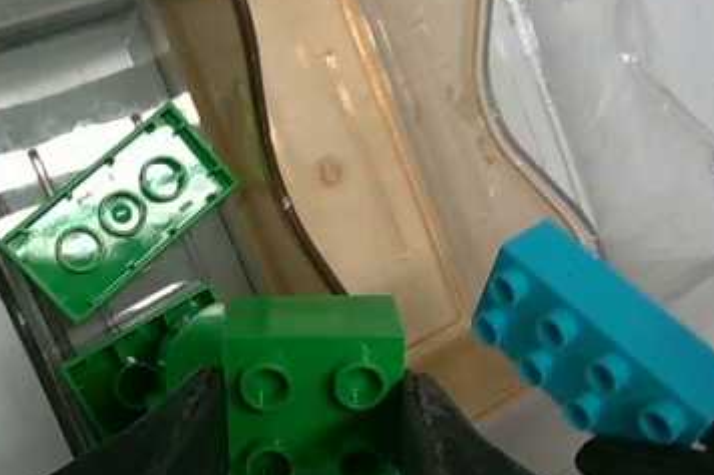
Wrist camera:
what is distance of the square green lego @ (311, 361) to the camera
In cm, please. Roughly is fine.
Roughly 14 centimetres
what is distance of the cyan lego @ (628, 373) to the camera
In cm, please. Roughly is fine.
Roughly 18 centimetres
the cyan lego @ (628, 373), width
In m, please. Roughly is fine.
Roughly 0.03 metres
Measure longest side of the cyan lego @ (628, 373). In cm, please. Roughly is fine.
Roughly 6 centimetres
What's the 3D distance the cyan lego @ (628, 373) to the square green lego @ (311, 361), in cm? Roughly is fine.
Roughly 8 centimetres
